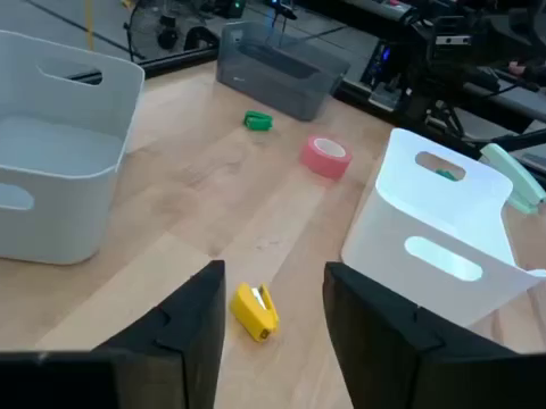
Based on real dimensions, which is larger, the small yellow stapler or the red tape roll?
The red tape roll.
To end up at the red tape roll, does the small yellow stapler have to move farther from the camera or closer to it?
Farther.
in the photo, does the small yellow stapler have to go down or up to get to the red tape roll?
Up.
